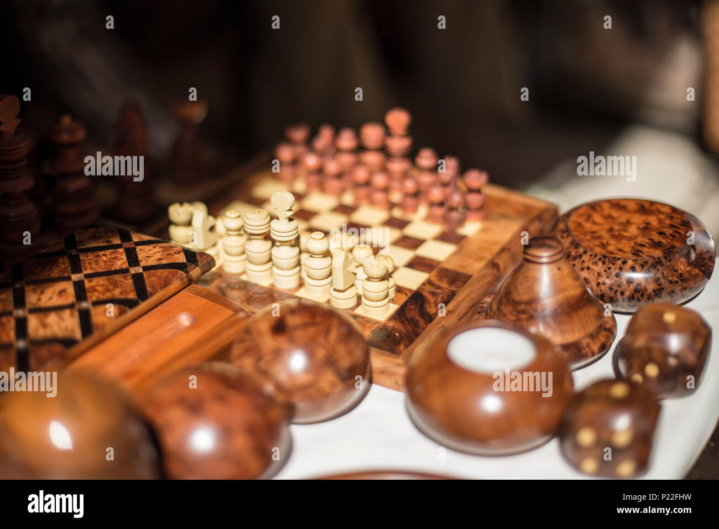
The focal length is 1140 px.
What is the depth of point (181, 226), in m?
0.68
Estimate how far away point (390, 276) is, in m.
0.63
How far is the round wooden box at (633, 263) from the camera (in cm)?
61.0
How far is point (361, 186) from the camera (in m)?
0.76
